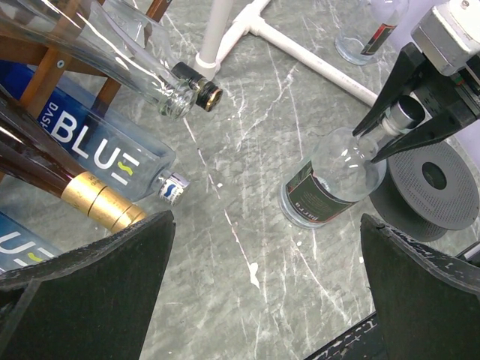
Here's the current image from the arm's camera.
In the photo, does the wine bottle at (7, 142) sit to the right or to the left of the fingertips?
left
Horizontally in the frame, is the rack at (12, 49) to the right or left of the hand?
left
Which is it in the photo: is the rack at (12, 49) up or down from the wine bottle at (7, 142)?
up
